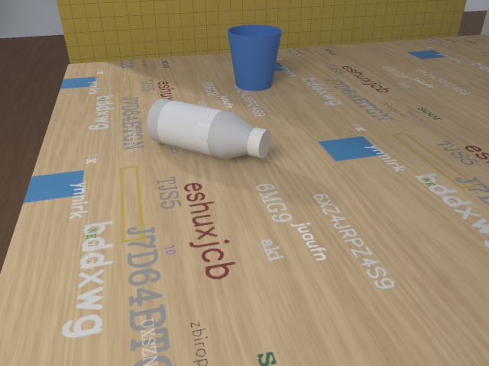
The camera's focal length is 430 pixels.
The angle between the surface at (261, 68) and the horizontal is 81 degrees.
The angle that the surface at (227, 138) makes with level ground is 71 degrees.
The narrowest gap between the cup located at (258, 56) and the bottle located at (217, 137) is 6.6 in.
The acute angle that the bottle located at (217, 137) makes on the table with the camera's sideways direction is 28 degrees.
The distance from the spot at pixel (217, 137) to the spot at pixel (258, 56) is 9.1 in.
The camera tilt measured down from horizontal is 32 degrees.
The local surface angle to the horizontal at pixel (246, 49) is 82 degrees.
